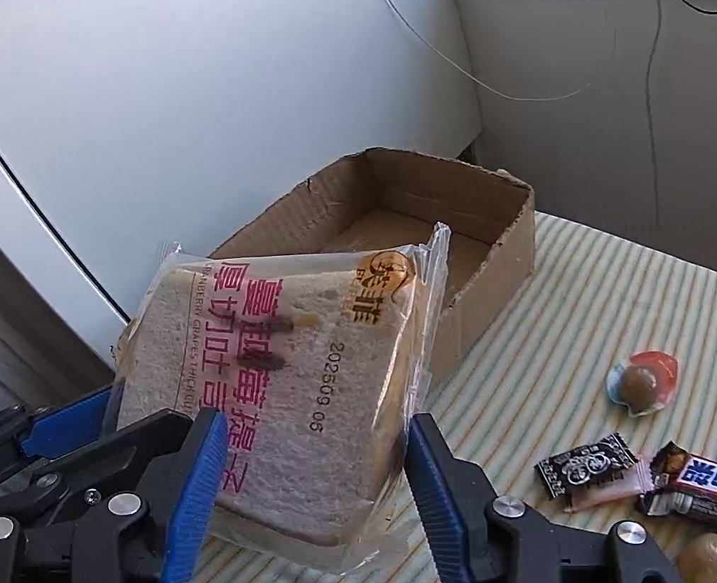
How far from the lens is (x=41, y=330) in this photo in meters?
0.379

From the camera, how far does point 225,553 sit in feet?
0.669

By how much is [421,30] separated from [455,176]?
13.46 inches

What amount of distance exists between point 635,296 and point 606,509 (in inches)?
5.63

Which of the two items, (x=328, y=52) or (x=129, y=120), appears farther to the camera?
(x=328, y=52)

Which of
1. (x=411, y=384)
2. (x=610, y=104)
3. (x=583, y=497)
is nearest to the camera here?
(x=411, y=384)

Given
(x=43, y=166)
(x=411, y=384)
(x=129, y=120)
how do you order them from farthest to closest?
1. (x=129, y=120)
2. (x=43, y=166)
3. (x=411, y=384)

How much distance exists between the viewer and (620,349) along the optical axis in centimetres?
23.1

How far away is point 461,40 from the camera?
58.8cm

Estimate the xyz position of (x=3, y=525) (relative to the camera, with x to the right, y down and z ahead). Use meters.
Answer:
(-0.064, 0.043, 0.052)

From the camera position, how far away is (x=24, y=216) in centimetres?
24.6

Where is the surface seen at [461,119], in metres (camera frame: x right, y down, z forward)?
(0.169, -0.272, 0.650)

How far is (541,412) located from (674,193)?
508 millimetres

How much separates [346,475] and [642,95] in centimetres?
61.3

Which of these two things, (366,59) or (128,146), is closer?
(128,146)

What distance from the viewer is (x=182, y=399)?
0.124 meters

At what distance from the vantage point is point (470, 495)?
8.0cm

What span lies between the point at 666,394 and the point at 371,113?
0.431 meters

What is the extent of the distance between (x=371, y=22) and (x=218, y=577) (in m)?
0.548

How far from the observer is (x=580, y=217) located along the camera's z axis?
666 millimetres

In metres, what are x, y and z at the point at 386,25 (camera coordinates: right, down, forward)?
(0.043, -0.327, 0.469)

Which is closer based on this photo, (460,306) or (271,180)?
(460,306)

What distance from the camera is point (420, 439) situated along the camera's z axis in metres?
0.100
